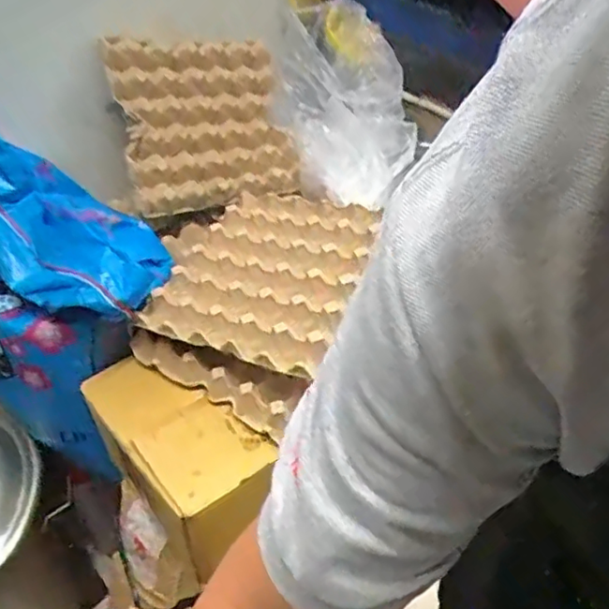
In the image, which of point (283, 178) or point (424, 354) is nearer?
point (424, 354)

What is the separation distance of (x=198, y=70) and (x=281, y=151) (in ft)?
0.602

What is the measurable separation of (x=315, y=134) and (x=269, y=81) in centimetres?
20.8

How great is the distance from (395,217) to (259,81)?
2.866 ft

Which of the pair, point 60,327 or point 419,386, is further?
point 60,327

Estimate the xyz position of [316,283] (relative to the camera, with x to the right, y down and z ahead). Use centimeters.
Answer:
(1.5, -2.7, 76.7)

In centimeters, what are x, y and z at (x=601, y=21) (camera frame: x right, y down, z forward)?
(8.6, -8.2, 17.4)

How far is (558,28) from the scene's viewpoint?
18.5 cm

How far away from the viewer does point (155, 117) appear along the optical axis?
93.5cm

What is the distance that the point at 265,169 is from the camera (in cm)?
101.2

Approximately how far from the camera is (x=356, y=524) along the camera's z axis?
0.849 feet

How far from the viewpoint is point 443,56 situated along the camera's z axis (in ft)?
3.230

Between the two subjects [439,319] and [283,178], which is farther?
[283,178]

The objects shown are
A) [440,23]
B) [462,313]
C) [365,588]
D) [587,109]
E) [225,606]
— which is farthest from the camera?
[440,23]

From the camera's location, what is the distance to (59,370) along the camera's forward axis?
825mm

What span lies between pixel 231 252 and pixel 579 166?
709 millimetres

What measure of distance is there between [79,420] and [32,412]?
0.068 m

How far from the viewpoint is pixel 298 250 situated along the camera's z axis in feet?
2.726

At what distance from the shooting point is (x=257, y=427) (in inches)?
29.28

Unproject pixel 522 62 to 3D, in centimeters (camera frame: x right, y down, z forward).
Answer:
(6.9, -7.7, 19.1)

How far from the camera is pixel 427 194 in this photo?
0.718 feet

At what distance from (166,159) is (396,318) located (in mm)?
812

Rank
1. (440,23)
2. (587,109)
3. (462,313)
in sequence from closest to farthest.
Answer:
(587,109), (462,313), (440,23)
